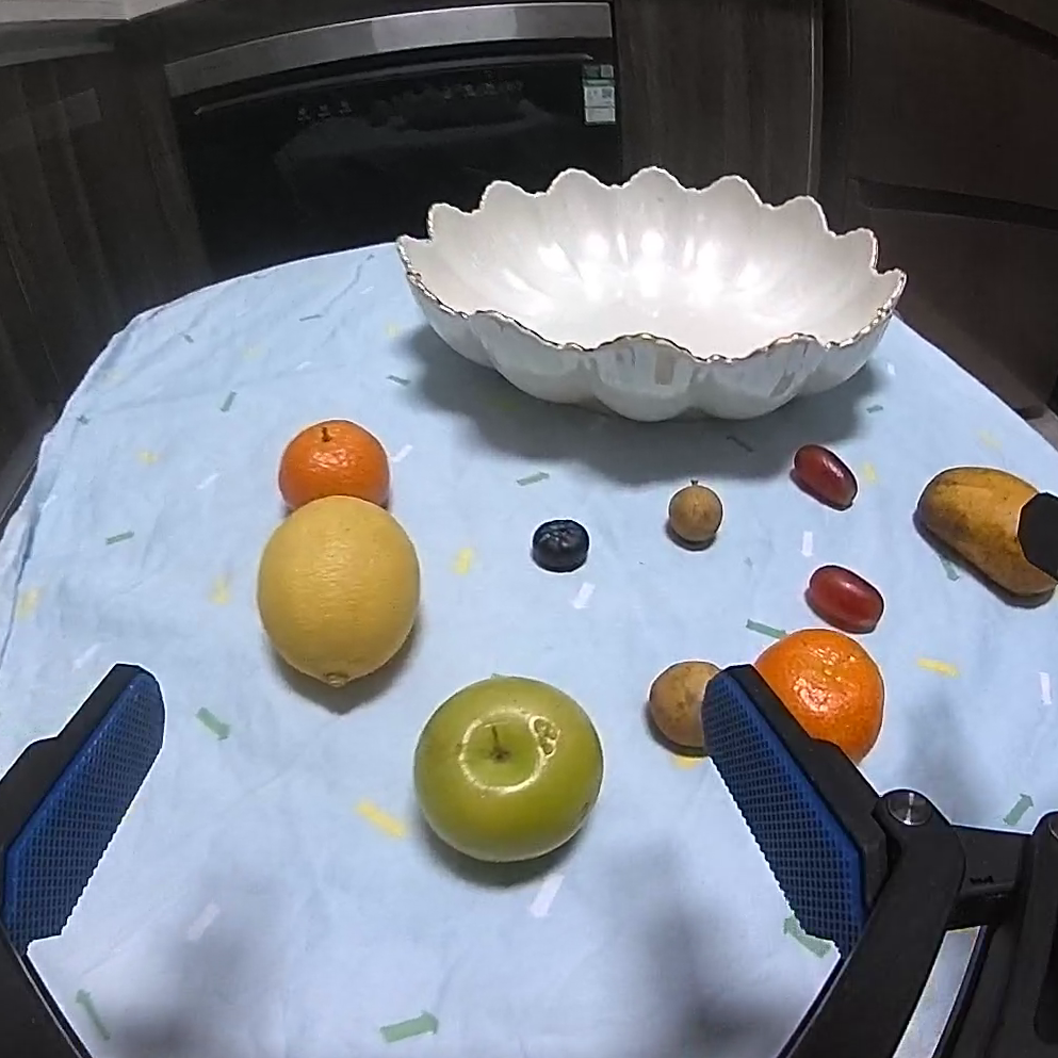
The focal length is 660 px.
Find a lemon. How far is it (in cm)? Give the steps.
Location: (336, 579)
Edges: (338, 497), (338, 686)
Size in pixels = 686 - 497 = 189 px
Physical size: about 5.9 cm
Depth = focal length * physical size / size in pixels = 660 * 5.9 / 189 = 20.6 cm
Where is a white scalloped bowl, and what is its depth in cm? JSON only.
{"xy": [650, 299], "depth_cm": 41.1}
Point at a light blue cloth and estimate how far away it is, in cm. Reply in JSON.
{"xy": [241, 949], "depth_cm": 13.8}
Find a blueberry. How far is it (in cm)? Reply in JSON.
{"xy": [560, 540], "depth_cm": 23.9}
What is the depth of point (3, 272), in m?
0.44
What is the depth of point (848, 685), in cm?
14.5
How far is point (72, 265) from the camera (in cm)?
55.7
